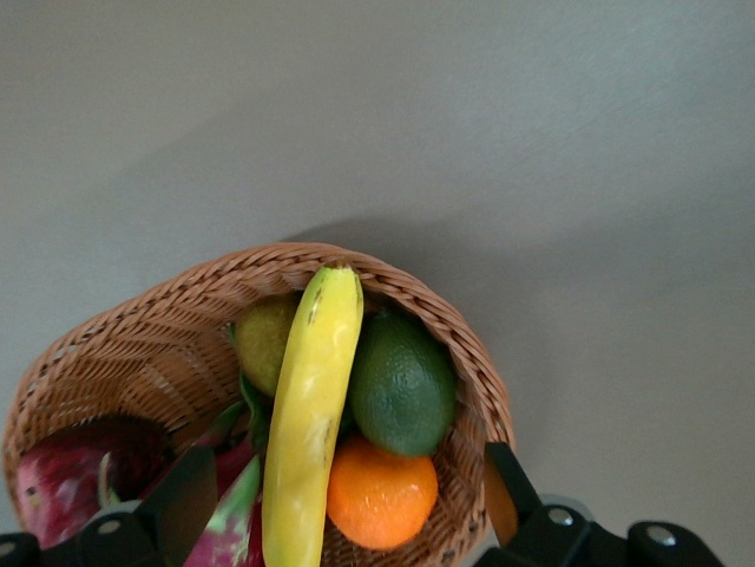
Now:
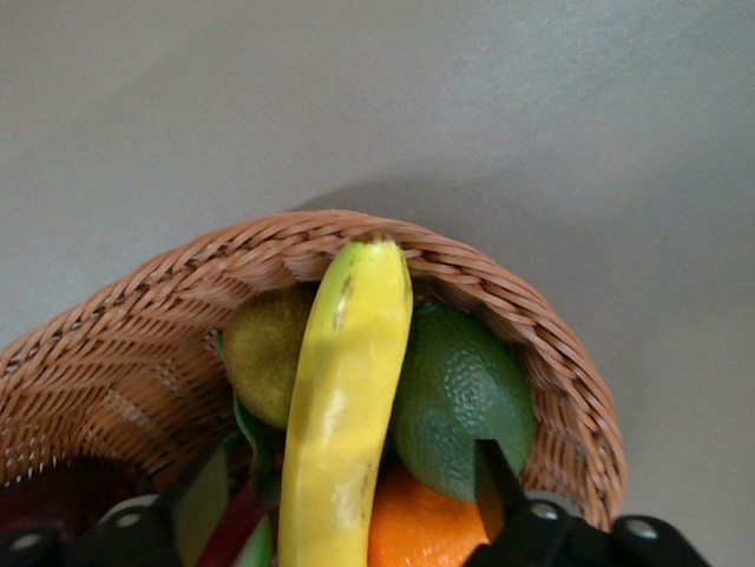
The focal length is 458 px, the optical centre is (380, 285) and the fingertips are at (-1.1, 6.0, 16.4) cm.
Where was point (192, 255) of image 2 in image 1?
[219, 267]
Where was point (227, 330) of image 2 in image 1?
[238, 321]
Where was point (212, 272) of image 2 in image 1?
[232, 280]
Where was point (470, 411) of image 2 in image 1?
[402, 387]
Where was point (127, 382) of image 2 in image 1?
[160, 358]
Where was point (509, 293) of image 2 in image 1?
[434, 308]
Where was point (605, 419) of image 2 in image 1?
[499, 401]
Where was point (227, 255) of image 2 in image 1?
[242, 269]
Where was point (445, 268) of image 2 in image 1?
[390, 287]
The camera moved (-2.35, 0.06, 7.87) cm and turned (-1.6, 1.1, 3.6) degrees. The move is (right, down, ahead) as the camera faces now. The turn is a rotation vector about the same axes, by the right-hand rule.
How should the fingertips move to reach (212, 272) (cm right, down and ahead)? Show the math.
In image 1: (232, 280)
Lens distortion: small, but the point shifts too little to triangulate reliably
Depth ≈ 17.8 cm
Right of the camera = (x − centre x) × depth / focal length = (212 − 380) × 17.8 / 458 = -6.5 cm
Down from the camera = (y − centre y) × depth / focal length = (272 − 285) × 17.8 / 458 = -0.5 cm
Offset = (right, down, depth) − fingertips = (-6.5, -0.5, 17.8) − (-1.1, 6.0, 16.4) = (-5.4, -6.5, 1.4) cm
Would closing now pinch that exact spot? no
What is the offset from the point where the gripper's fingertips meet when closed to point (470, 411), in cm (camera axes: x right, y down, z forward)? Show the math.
In image 1: (402, 387)
Lens distortion: small
Without the rotation = (402, 387) rotated by (1.6, -1.1, -3.6) degrees = (399, 372)
Parallax in x = 399 − 470 = -71 px
Pixels from centre = 399 − 380 = 19 px
Depth = (focal length × move right − pixels from centre × move ahead) / parallax = (458 × (-2.35) − 19 × 7.87) / (-71) = (-1076.3 − 149.53) / (-71) = -1225.83 / (-71) = 17.3 cm
Right of the camera = (x − centre x) × depth / focal length = (470 − 380) × 17.3 / 458 = 3.4 cm
Down from the camera = (y − centre y) × depth / focal length = (411 − 285) × 17.3 / 458 = 4.8 cm
Offset = (right, down, depth) − fingertips = (3.4, 4.8, 17.3) − (-1.1, 6.0, 16.4) = (4.5, -1.2, 0.9) cm
Would closing now pinch that exact spot? maybe
